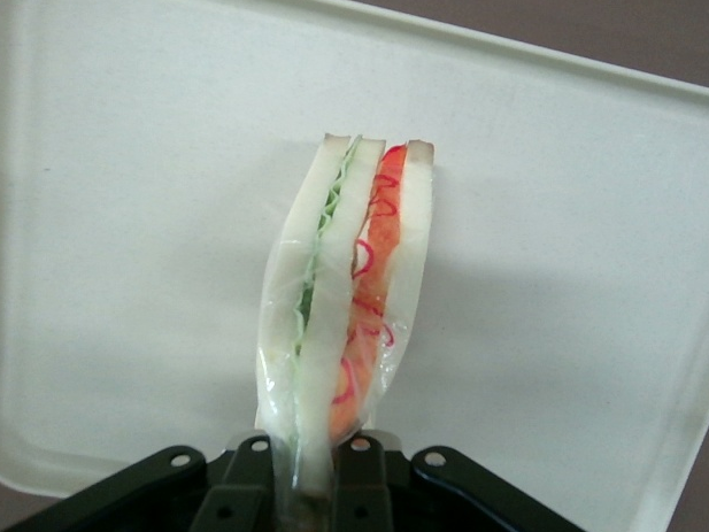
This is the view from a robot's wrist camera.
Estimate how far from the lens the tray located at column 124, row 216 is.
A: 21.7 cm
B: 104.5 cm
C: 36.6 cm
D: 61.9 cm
A

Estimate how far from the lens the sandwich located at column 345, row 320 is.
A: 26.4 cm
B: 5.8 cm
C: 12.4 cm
C

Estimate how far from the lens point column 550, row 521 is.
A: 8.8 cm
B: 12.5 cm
A

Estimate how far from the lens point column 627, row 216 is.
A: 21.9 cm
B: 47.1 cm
A

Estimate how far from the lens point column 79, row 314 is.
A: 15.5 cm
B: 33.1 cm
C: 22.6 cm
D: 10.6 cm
C

